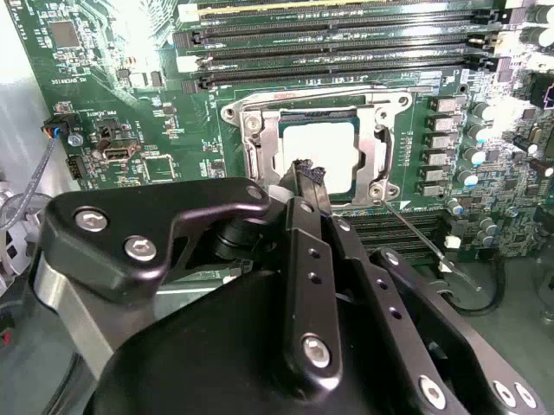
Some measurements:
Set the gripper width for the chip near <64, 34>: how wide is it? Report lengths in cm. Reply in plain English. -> Width-wise, the chip near <64, 34> comes in at 1.1 cm.
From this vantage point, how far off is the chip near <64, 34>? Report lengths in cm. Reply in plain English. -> The picture puts the chip near <64, 34> at a depth of 16.3 cm.
